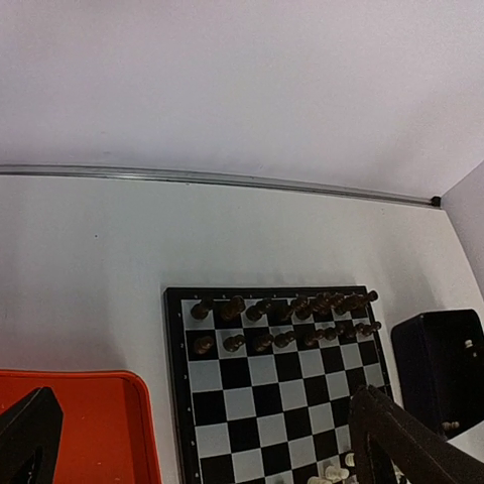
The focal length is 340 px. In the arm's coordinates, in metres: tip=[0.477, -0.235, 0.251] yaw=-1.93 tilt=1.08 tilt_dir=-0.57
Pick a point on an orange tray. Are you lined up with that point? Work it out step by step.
Orange tray: at (107, 446)
Where the gripper would land if lowered vertically: (113, 428)
Error right in the image ~ -0.004 m
Error up in the image ~ -0.018 m
Image right, in the arm's axes = (cos(yaw), sin(yaw)) = (cos(-1.93), sin(-1.93)) = (-0.352, -0.936)
Image up, in the arm's axes = (-sin(yaw), cos(yaw)) = (0.936, -0.352)
Move = error right * image right + error up * image up = -0.004 * (-0.352, -0.936) + (-0.018) * (0.936, -0.352) = (-0.015, 0.010) m
Target = tip + move = (0.477, -0.235) + (-0.015, 0.010) = (0.462, -0.225) m
Length of the move = sqrt((-0.015)**2 + 0.010**2) = 0.018 m
Lined up (within 0.02 m)? 0.018 < 0.02, so yes
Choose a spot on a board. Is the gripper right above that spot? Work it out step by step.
Board: at (261, 417)
Where the gripper would land if lowered vertically: (113, 428)
Error right in the image ~ 0.144 m
Error up in the image ~ 0.015 m
Image right, in the arm's axes = (cos(yaw), sin(yaw)) = (cos(-1.93), sin(-1.93)) = (-0.352, -0.936)
Image up, in the arm's axes = (-sin(yaw), cos(yaw)) = (0.936, -0.352)
Move = error right * image right + error up * image up = 0.144 * (-0.352, -0.936) + 0.015 * (0.936, -0.352) = (-0.037, -0.140) m
Target = tip + move = (0.477, -0.235) + (-0.037, -0.140) = (0.440, -0.375) m
Length of the move = sqrt((-0.037)**2 + (-0.140)**2) = 0.145 m
Lined up (within 0.02 m)? 0.145 >= 0.02, so no
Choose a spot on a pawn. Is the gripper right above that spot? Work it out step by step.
Pawn: at (232, 343)
Where the gripper would land if lowered vertically: (113, 428)
Error right in the image ~ 0.106 m
Error up in the image ~ 0.089 m
Image right, in the arm's axes = (cos(yaw), sin(yaw)) = (cos(-1.93), sin(-1.93)) = (-0.352, -0.936)
Image up, in the arm's axes = (-sin(yaw), cos(yaw)) = (0.936, -0.352)
Move = error right * image right + error up * image up = 0.106 * (-0.352, -0.936) + 0.089 * (0.936, -0.352) = (0.046, -0.131) m
Target = tip + move = (0.477, -0.235) + (0.046, -0.131) = (0.523, -0.366) m
Length of the move = sqrt(0.046**2 + (-0.131)**2) = 0.139 m
Lined up (within 0.02 m)? 0.139 >= 0.02, so no
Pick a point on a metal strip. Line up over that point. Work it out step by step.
Metal strip: at (24, 170)
Where the gripper would land if lowered vertically: (113, 428)
Error right in the image ~ -0.155 m
Error up in the image ~ 0.284 m
Image right, in the arm's axes = (cos(yaw), sin(yaw)) = (cos(-1.93), sin(-1.93)) = (-0.352, -0.936)
Image up, in the arm's axes = (-sin(yaw), cos(yaw)) = (0.936, -0.352)
Move = error right * image right + error up * image up = -0.155 * (-0.352, -0.936) + 0.284 * (0.936, -0.352) = (0.320, 0.045) m
Target = tip + move = (0.477, -0.235) + (0.320, 0.045) = (0.797, -0.190) m
Length of the move = sqrt(0.320**2 + 0.045**2) = 0.323 m
Lined up before moving (within 0.02 m)? 0.323 >= 0.02, so no
